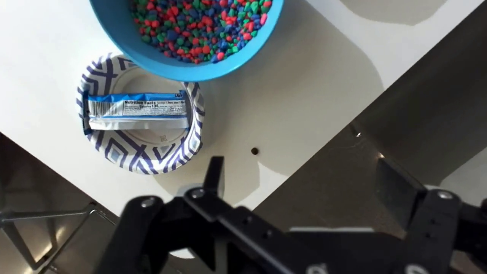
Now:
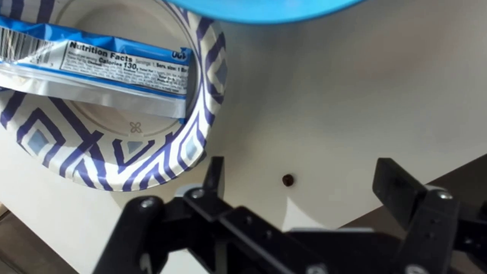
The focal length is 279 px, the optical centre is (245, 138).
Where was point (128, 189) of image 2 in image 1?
[166, 171]
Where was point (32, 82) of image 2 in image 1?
[111, 124]
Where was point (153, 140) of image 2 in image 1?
[174, 143]
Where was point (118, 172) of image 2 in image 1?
[159, 163]
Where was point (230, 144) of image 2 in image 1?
[217, 137]
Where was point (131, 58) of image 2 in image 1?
[154, 101]
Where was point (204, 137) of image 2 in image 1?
[199, 134]
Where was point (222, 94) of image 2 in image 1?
[203, 111]
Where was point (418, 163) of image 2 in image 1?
[325, 126]
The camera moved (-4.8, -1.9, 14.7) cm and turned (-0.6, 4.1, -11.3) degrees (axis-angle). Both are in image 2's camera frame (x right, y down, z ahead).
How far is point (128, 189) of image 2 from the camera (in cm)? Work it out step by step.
Match in image 1: (166, 171)
Lens distortion: small
With the camera's turn undone = (166, 171) rotated by (0.6, -4.1, 11.3) degrees = (139, 150)
Shift in y = 150 - 189 = -39 px
Pixels from centre = 150 - 138 = 12 px
Depth = (focal length × move down - pixels from centre × move ahead) / shift = (279 × (-1.9) - 12 × 14.7) / (-39) = (-530.1 - 176.4) / (-39) = -706.5 / (-39) = 18.1 cm
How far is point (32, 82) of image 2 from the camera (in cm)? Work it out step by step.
Match in image 1: (111, 124)
Lens distortion: small
With the camera's turn undone = (111, 124) rotated by (0.6, -4.1, 11.3) degrees = (91, 91)
Shift in x = 91 - 32 = 59 px
Pixels from centre = 91 - 245 = -154 px
Depth = (focal length × move right - pixels from centre × move ahead) / shift = (279 × (-4.8) - (-154) × 14.7) / 59 = (-1339.2 - (-2263.8)) / 59 = 924.6 / 59 = 15.7 cm
